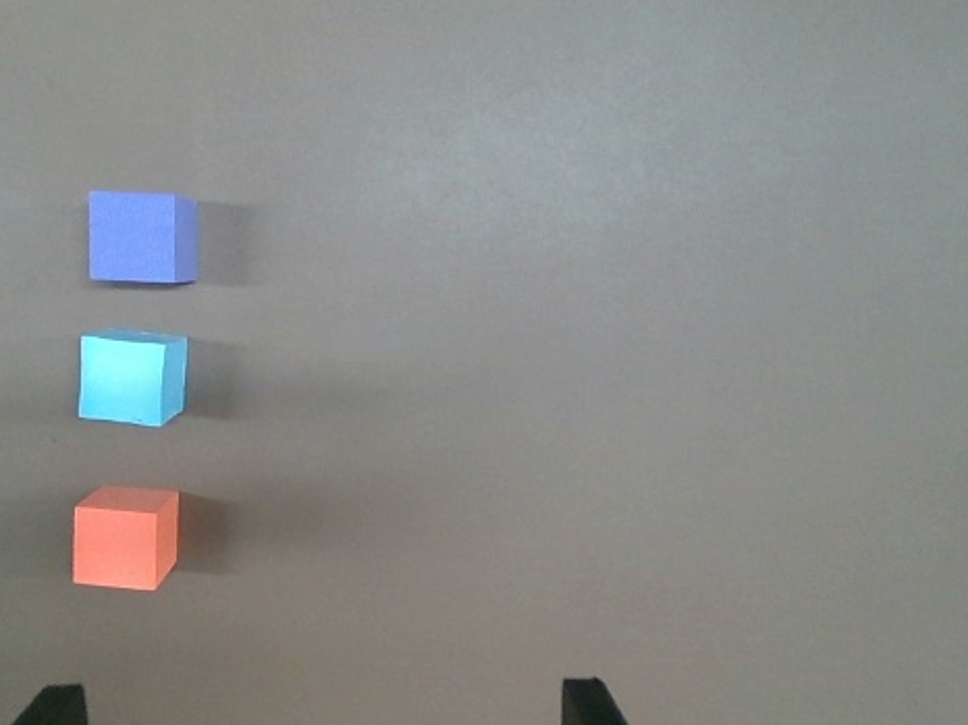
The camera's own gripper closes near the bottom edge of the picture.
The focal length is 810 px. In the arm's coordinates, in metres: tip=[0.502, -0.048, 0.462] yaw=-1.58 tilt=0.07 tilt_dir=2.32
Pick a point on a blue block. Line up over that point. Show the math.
Blue block: at (140, 231)
Spot straight below the gripper: (390, 380)
Gap right in the picture ≈ -0.167 m
Gap up in the picture ≈ 0.111 m
Picture right, in the arm's axes = (cos(yaw), sin(yaw)) = (cos(-1.58), sin(-1.58)) = (-0.009, -1.000)
Picture up, in the arm's axes = (-sin(yaw), cos(yaw)) = (1.000, -0.009)
Move = gap right × picture right + gap up × picture up = -0.167 × (-0.009, -1.000) + 0.111 × (1.000, -0.009) = (0.113, 0.166) m
New position = tip + move = (0.502, -0.048) + (0.113, 0.166) = (0.615, 0.118) m
Length of the move = √(0.113² + 0.166²) = 0.201 m
Lined up to begin with (within 0.02 m)? 0.201 ≥ 0.02, so no
